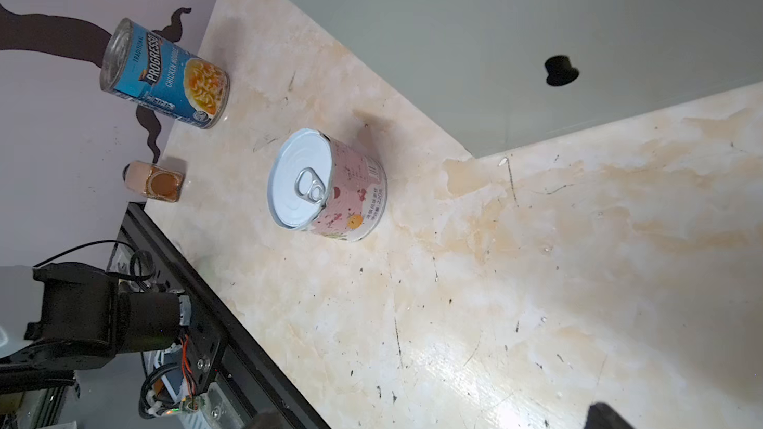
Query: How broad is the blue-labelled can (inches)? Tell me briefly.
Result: Probably around 3.2 inches.
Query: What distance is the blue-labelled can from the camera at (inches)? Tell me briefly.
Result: I'd estimate 16.5 inches.
